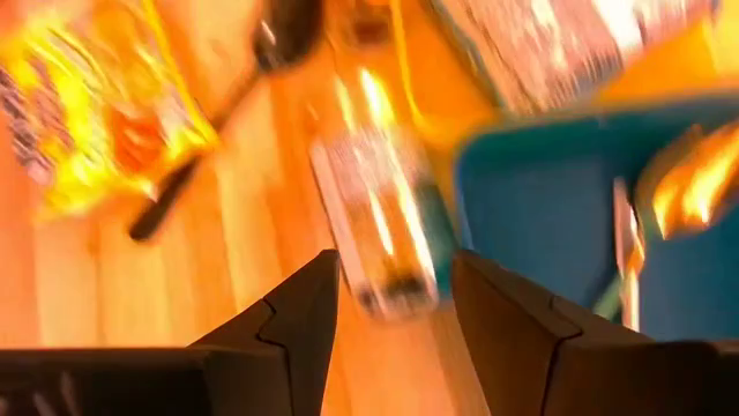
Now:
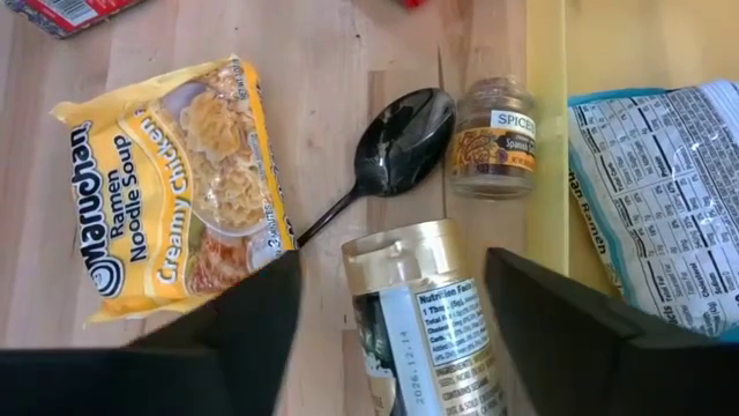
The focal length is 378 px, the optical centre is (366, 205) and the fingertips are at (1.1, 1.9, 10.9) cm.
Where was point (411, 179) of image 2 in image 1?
[298, 43]
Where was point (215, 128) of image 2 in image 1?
[114, 29]
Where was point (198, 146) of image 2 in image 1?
[101, 47]
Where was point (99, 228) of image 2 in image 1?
[29, 136]
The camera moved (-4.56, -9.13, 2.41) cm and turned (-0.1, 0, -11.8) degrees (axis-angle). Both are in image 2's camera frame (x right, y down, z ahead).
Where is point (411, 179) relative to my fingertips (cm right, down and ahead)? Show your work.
Same point in image 1: (298, 43)
Lens distortion: small
With the camera's turn undone = (298, 43) rotated by (0.1, 0, 11.8) degrees = (333, 32)
Parallax in y = 32 - 179 = -147 px
Pixels from centre = 32 - 205 = -173 px
Depth = (focal length * move down - pixels from centre * move ahead) / parallax = (378 * (-9.13) - (-173) * 2.41) / (-147) = (-3451.14 - (-416.93)) / (-147) = -3034.21 / (-147) = 20.6 cm
Right of the camera = (x - centre x) * depth / focal length = (411 - 366) * 20.6 / 378 = 2.5 cm
Down from the camera = (y - centre y) * depth / focal length = (179 - 205) * 20.6 / 378 = -1.4 cm
Offset = (right, down, depth) - fingertips = (2.5, -1.4, 20.6) - (1.1, 1.9, 10.9) = (1.4, -3.3, 9.7) cm
Is that point where the fingertips would close? no
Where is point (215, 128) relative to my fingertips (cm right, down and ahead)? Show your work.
Same point in image 1: (114, 29)
Lens distortion: small
With the camera's turn undone = (114, 29) rotated by (0.1, 0, 11.8) degrees = (155, -20)
Parallax in y = -20 - 128 = -148 px
Pixels from centre = -20 - 205 = -225 px
Depth = (focal length * move down - pixels from centre * move ahead) / parallax = (378 * (-9.13) - (-225) * 2.41) / (-148) = (-3451.14 - (-542.25)) / (-148) = -2908.89 / (-148) = 19.7 cm
Right of the camera = (x - centre x) * depth / focal length = (215 - 366) * 19.7 / 378 = -7.9 cm
Down from the camera = (y - centre y) * depth / focal length = (128 - 205) * 19.7 / 378 = -4.0 cm
Offset = (right, down, depth) - fingertips = (-7.9, -4.0, 19.7) - (1.1, 1.9, 10.9) = (-9.0, -5.9, 8.8) cm
Is that point where the fingertips would close? no
